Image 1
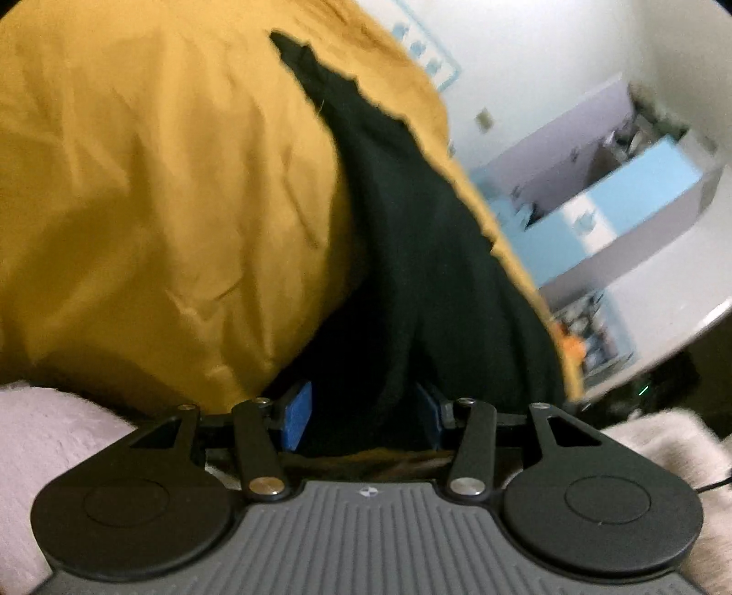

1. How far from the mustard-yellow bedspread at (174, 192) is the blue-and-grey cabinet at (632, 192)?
Straight line: 2.35 meters.
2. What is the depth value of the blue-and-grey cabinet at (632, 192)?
The depth is 1.58 meters.
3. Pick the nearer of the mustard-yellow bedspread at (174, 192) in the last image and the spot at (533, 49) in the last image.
The mustard-yellow bedspread at (174, 192) in the last image, by the look of it.
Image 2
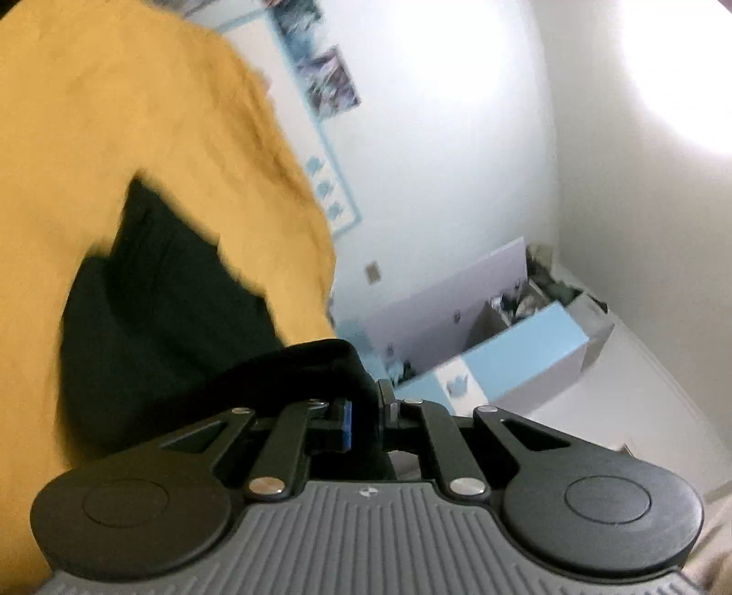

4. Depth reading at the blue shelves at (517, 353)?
I'd say 2.06 meters.
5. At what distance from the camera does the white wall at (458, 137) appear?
2.16 meters from the camera.
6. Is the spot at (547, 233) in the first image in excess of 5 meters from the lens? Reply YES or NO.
NO
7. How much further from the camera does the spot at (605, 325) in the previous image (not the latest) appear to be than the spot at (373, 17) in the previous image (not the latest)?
The spot at (605, 325) in the previous image (not the latest) is 0.43 meters farther back.
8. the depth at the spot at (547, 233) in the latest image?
2.90 meters, roughly.
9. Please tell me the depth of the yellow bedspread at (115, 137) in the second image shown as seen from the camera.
It's about 0.30 meters away.
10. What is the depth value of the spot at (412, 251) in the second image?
Maybe 2.60 meters.
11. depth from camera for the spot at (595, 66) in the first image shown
The camera is 1.71 meters from the spot at (595, 66) in the first image shown.
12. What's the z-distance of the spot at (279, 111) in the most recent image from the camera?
It's roughly 1.73 meters from the lens.
